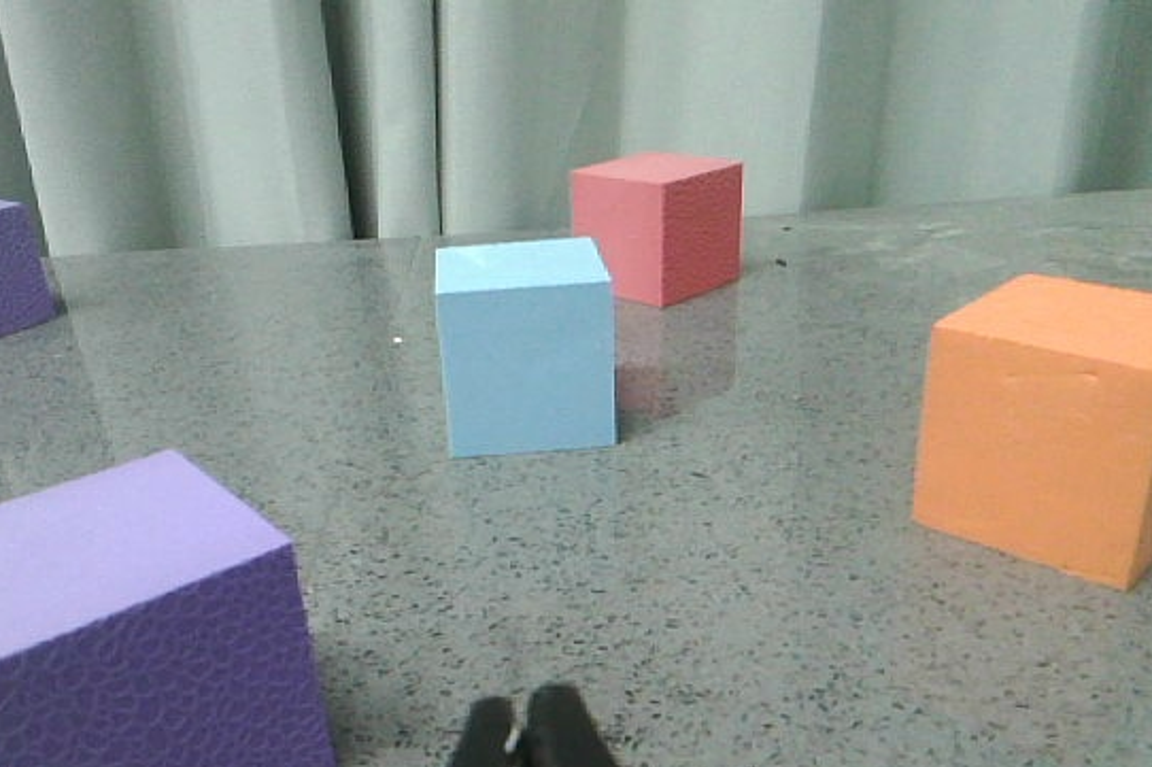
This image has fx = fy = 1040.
depth of the blue block at 526,307 ... 35.2 cm
the blue block at 526,307 width, estimated ... 5.8 cm
closest to lens, the pink cube at 662,211 or the orange cube at 1059,457 ... the orange cube
the pink cube at 662,211 width, estimated ... 8.4 cm
